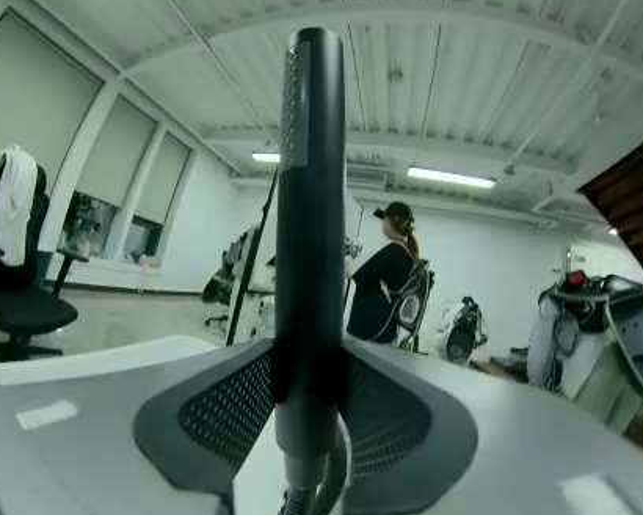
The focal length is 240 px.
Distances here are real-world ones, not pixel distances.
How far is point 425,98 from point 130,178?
390.0cm

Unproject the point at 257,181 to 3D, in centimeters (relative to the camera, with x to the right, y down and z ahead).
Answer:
(-122.4, -145.0, 429.6)

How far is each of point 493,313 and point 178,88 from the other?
19.320ft

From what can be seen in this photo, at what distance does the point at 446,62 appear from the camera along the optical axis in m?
1.479

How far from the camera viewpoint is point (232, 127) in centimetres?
329.9

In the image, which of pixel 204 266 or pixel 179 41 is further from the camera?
pixel 204 266

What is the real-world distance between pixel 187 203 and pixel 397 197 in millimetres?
3621

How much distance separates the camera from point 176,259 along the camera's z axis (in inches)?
146.58

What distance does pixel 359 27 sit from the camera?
1353 mm

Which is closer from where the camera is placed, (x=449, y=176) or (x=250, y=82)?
(x=250, y=82)

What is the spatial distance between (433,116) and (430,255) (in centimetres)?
228.7

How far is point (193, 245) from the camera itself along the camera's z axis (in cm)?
401.7

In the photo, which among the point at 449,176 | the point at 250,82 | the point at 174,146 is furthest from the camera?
the point at 174,146

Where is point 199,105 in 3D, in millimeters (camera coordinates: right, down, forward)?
(-1761, -2149, 2758)

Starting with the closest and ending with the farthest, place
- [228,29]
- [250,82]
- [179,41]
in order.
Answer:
1. [228,29]
2. [179,41]
3. [250,82]

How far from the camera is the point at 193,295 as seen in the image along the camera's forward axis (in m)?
4.129

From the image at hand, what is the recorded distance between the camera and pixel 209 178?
13.144ft

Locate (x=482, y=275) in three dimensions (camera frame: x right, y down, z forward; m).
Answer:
(2.723, 0.361, 3.636)

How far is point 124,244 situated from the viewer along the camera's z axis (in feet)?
9.861

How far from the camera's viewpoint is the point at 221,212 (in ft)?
14.769

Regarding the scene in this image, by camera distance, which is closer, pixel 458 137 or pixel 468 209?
pixel 458 137

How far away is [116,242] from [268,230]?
2.991 metres

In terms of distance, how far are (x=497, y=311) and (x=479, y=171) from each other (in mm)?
2343
